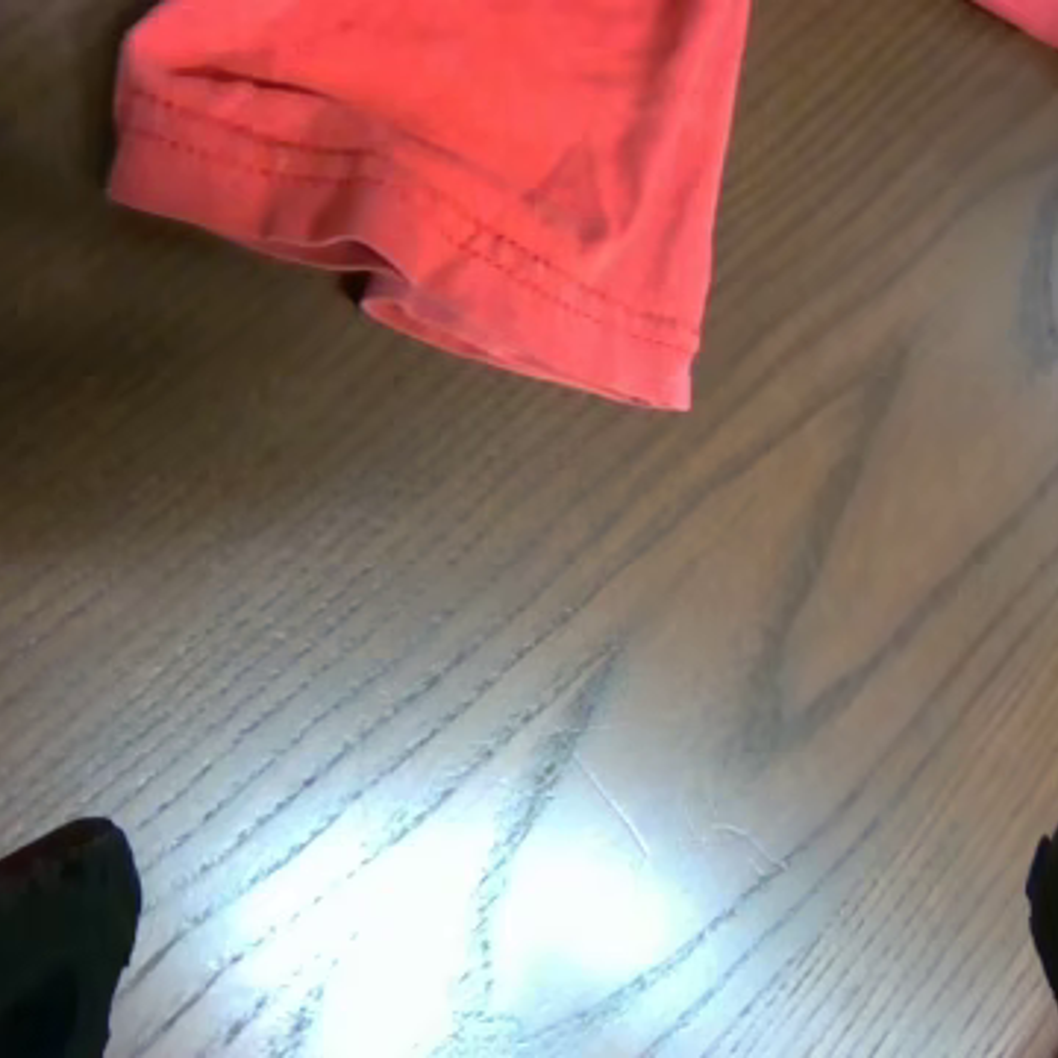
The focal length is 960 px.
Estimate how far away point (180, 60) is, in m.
0.166
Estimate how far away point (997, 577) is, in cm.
26.9
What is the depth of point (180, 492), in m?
0.177
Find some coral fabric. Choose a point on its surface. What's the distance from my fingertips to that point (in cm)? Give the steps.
Where the fingertips would meet: pixel (578, 868), depth ≈ 9.5 cm
Coral fabric: pixel (459, 148), depth ≈ 18.9 cm
Ahead = object depth - fingertip depth = 18.9 - 9.5 = 9.4 cm
Right of the fingertips ≈ -2.4 cm
Down from the fingertips ≈ -10.9 cm
Straight-line distance = sqrt(ahead^2 + right^2 + down^2) = sqrt(9.4^2 + (-2.4)^2 + (-10.9)^2) = 14.6 cm
